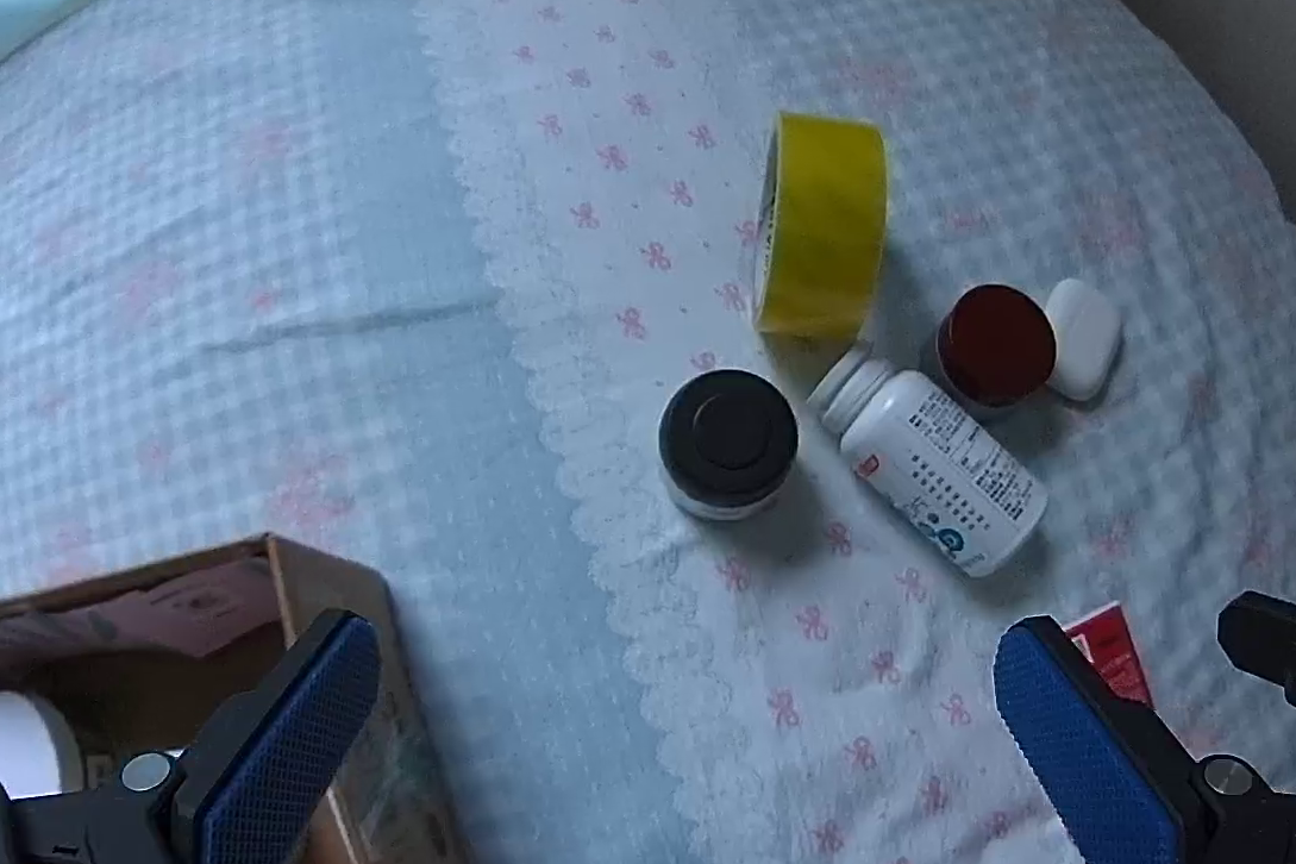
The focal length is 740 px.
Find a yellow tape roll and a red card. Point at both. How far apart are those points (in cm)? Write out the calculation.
Yellow tape roll: at (825, 189), depth ≈ 25.4 cm
Red card: at (1103, 636), depth ≈ 25.2 cm
Gap across the image ≈ 20.7 cm
Depth gap = 25.4 - 25.2 = 0.2 cm
Total distance = √(gap across the image² + depth gap²) = √(20.7² + 0.2²) = 20.7 cm
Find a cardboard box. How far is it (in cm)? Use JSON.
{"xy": [138, 689], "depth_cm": 25.8}
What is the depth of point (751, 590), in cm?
29.5
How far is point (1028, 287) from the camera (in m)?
0.338
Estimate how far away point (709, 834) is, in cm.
26.1
